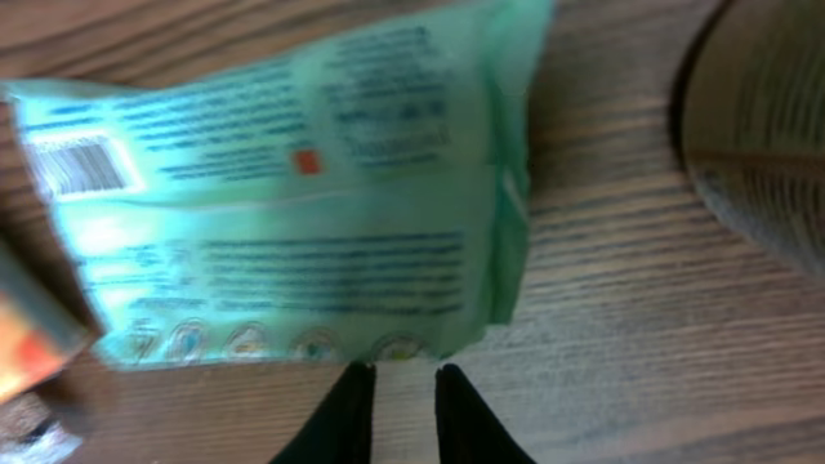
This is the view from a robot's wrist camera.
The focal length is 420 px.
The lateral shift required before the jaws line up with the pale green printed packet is 2.7 centimeters to the left.
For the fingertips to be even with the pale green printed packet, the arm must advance 1.4 centimeters.
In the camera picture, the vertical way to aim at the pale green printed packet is up.
